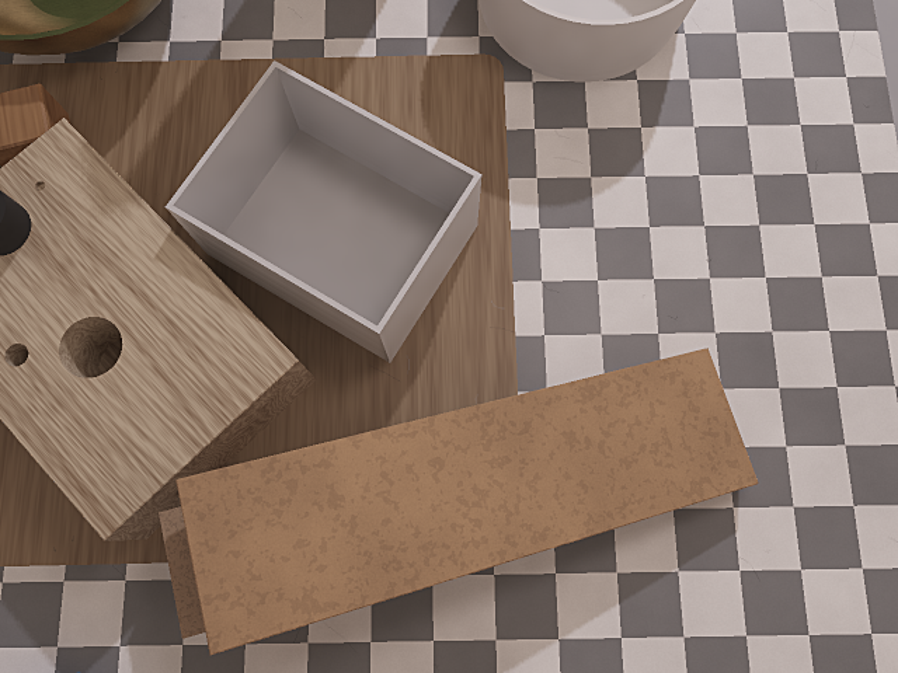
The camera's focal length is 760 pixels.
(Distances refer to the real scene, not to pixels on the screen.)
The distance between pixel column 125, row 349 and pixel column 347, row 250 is 12 centimeters.
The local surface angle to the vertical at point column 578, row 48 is 3 degrees.
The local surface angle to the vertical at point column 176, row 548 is 90 degrees.
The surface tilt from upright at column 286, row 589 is 77 degrees.
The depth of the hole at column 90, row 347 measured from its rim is 4 centimeters.
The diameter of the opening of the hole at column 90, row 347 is 3 centimeters.
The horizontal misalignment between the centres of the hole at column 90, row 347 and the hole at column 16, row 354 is 3 centimeters.
